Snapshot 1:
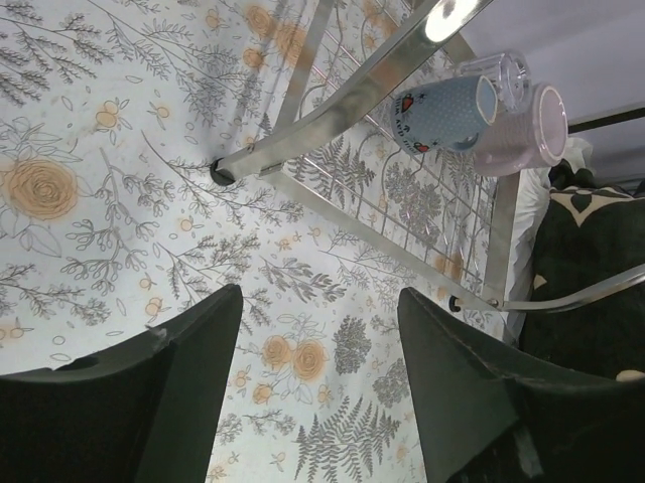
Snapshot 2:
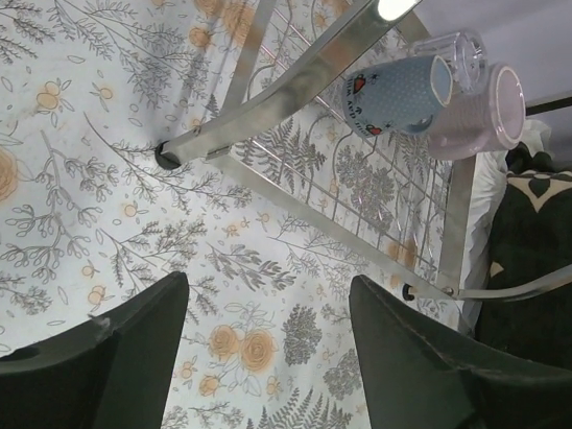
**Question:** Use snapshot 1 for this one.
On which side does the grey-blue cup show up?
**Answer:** Right.

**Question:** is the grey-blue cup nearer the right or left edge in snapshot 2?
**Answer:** Right.

